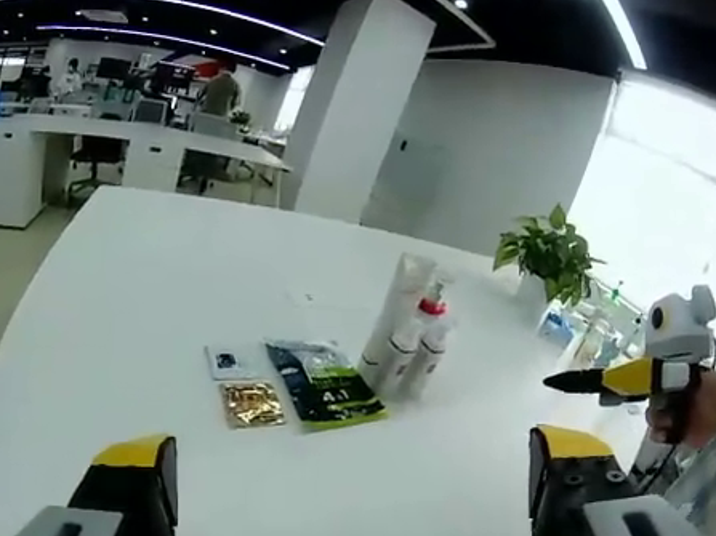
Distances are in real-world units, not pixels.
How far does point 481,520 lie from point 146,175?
2.310 metres

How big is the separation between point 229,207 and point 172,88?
3963 mm

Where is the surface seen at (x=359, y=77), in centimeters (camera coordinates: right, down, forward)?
(2.2, -156.0, 246.1)

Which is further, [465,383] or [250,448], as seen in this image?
[465,383]

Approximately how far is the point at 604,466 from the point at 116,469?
0.141m

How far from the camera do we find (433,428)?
1.296ft

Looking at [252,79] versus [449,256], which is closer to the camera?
[449,256]

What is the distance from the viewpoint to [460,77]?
10.055 ft

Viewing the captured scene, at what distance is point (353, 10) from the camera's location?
93.08 inches

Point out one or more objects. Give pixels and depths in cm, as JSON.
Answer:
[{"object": "gold packet", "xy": [247, 404], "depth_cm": 32.9}, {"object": "small white packet", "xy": [228, 359], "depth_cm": 38.1}, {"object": "potted plant", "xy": [547, 258], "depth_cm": 98.3}, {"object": "dark green sachet", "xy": [325, 384], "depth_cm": 40.0}, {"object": "white tube", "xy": [394, 312], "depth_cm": 40.1}, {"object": "red-collared pump bottle", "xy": [430, 324], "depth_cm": 41.6}]

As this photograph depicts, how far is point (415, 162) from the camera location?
3.478 meters

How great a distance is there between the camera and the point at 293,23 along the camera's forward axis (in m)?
3.728

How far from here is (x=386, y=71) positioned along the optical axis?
252.6 centimetres

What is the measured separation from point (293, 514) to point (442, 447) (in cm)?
21.1

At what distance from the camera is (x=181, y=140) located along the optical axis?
2.116 m

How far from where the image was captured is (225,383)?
34.3 centimetres

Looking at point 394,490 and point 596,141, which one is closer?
point 394,490

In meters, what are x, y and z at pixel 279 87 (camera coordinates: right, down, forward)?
(-1.349, -3.196, 5.241)
